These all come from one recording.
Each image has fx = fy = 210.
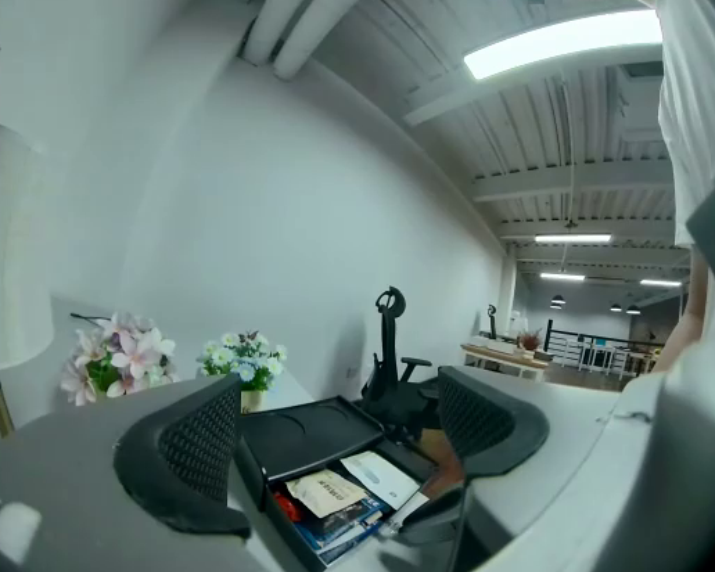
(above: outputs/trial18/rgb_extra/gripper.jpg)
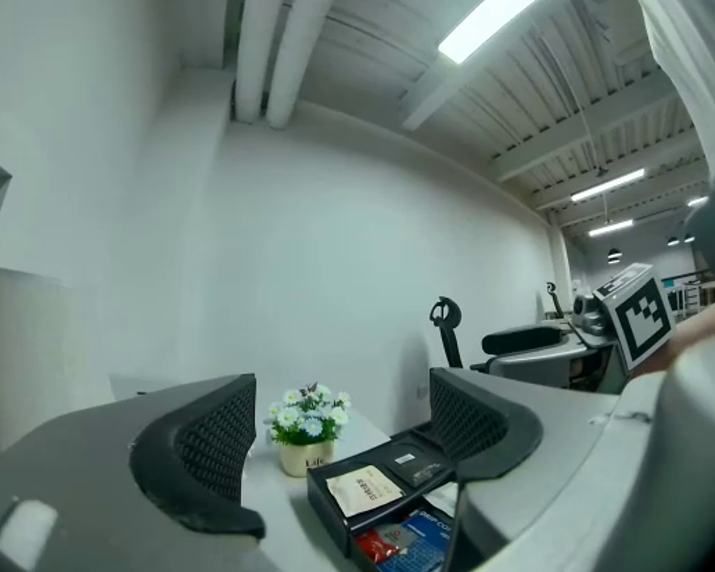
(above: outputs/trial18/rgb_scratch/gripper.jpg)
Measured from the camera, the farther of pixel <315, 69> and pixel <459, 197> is pixel <459, 197>.
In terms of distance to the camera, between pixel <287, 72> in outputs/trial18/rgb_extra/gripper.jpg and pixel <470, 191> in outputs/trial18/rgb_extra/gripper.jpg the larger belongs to pixel <470, 191> in outputs/trial18/rgb_extra/gripper.jpg.
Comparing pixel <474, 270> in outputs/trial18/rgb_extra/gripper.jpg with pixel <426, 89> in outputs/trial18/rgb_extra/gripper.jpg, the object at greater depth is pixel <474, 270> in outputs/trial18/rgb_extra/gripper.jpg.
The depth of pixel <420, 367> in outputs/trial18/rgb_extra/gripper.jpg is 2.35 meters.
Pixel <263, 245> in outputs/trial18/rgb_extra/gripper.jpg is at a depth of 1.09 meters.
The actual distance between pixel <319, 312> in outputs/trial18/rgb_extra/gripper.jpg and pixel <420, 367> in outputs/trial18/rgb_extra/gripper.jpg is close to 1.58 meters.
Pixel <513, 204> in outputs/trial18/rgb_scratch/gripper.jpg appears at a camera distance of 2.67 meters.
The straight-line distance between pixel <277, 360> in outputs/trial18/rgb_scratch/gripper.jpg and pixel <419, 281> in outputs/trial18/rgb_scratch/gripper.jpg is 1.13 meters.
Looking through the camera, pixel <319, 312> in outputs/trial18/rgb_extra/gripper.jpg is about 1.39 meters away.
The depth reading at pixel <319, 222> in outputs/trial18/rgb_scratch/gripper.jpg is 1.26 meters.
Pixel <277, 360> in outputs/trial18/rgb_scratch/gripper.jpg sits 1.09 meters from the camera.
